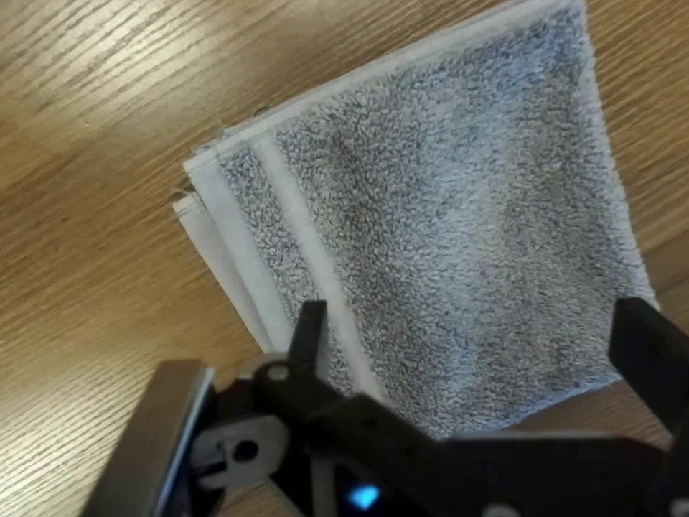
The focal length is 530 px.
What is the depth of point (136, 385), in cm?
25.6
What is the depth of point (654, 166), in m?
0.230
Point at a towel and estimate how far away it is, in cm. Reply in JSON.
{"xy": [413, 198], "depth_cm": 22.2}
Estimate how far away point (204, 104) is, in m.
0.220
